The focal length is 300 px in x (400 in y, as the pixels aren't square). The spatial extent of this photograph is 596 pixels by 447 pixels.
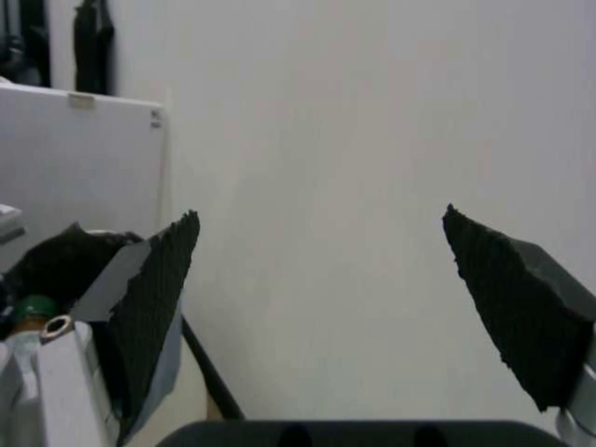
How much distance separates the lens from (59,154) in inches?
24.47

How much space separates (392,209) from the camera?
0.358 meters

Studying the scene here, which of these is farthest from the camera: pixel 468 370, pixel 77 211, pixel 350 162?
pixel 77 211

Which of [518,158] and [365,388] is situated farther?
[365,388]

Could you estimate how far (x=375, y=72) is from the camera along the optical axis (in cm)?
35.3

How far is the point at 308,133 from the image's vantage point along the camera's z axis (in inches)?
17.14

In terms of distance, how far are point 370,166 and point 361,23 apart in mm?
127

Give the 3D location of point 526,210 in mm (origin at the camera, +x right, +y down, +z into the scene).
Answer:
(203, -9, 269)

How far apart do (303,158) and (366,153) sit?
105mm

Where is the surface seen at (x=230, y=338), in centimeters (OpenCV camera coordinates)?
(-14.8, 18.5, 65.9)

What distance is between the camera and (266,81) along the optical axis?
0.483 m

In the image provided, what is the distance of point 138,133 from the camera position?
0.724 m

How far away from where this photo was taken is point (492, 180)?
28.4 cm

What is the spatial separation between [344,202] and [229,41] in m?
0.316

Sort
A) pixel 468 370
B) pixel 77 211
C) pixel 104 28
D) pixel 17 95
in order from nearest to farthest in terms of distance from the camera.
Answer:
pixel 468 370
pixel 17 95
pixel 77 211
pixel 104 28

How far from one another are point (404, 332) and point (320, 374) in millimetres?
163

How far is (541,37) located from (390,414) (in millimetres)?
345

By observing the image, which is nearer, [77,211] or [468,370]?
[468,370]

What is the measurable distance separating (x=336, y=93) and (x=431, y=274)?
0.668 feet

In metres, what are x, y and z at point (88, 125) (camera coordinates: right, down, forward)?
(-0.446, -0.158, 0.643)

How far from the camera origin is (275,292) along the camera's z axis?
0.532 meters

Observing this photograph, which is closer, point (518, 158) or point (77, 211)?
point (518, 158)

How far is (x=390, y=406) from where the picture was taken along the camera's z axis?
393 mm
